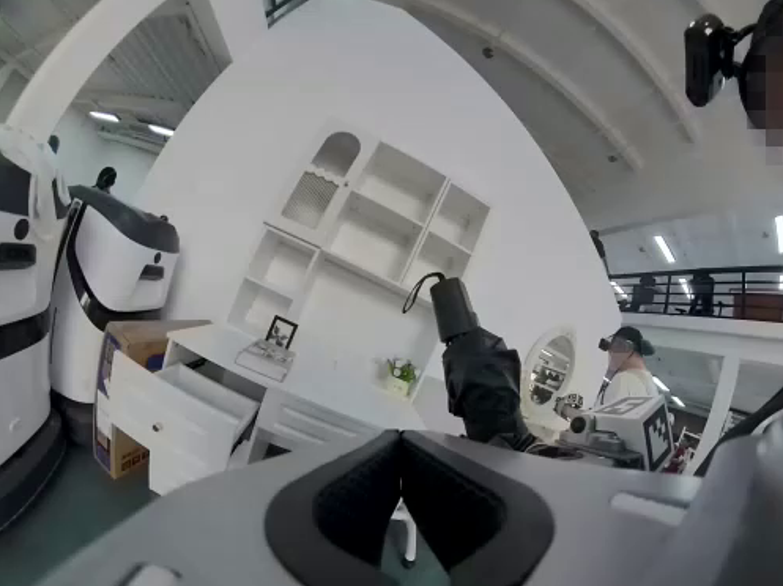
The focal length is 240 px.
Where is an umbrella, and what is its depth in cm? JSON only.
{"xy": [479, 364], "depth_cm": 17.4}
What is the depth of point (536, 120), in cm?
234.9
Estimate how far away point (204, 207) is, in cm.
111.2
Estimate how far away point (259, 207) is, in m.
1.187
